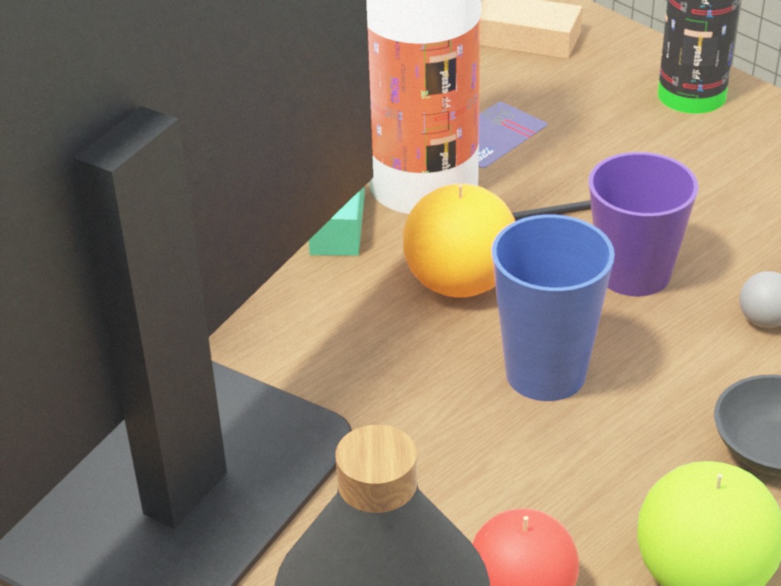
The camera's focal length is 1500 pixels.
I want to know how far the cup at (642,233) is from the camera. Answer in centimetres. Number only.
105.2

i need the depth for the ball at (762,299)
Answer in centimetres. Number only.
104.6

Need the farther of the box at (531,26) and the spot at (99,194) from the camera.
box at (531,26)

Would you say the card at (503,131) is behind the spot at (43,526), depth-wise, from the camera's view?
Yep.

